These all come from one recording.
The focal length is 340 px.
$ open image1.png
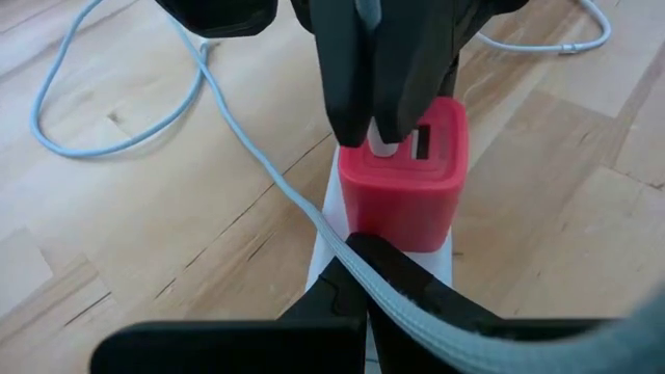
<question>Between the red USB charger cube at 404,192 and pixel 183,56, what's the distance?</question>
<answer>Roughly 24.3 cm in a straight line.</answer>
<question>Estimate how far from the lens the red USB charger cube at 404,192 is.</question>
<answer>Maybe 9.2 cm.</answer>
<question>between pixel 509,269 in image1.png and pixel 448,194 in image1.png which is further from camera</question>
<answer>That would be pixel 509,269 in image1.png.</answer>
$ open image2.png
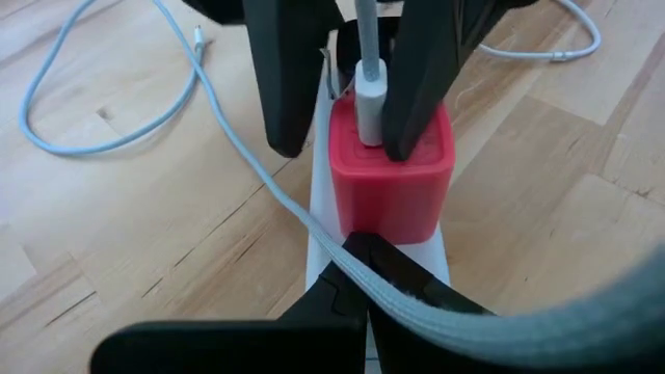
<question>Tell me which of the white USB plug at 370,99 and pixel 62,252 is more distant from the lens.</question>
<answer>Farther: pixel 62,252</answer>
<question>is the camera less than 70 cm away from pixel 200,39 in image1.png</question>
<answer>Yes</answer>
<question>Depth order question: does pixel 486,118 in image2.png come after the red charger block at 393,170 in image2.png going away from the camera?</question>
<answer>Yes</answer>
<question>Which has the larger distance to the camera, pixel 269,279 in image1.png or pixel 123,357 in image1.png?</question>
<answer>Pixel 269,279 in image1.png, it's more distant.</answer>
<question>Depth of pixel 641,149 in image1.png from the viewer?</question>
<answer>Its depth is about 16.4 cm.</answer>
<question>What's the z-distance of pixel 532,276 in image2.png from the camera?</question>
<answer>Pixel 532,276 in image2.png sits about 14.0 cm away.</answer>
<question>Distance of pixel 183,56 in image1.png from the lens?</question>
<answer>26.2 cm or so.</answer>
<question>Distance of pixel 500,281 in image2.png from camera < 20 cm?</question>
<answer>Yes</answer>
